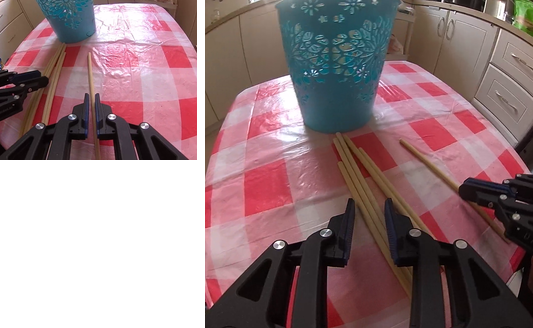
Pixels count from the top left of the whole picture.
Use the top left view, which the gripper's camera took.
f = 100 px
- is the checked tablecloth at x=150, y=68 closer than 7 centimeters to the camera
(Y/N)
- N
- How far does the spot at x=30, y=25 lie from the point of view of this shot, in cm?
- about 110.7 centimeters
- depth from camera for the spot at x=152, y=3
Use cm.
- about 54.0 centimeters
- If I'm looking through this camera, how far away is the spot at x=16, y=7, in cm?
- about 75.5 centimeters
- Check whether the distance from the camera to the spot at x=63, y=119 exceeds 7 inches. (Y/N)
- N
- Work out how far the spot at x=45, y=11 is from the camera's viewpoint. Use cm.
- about 14.4 centimeters
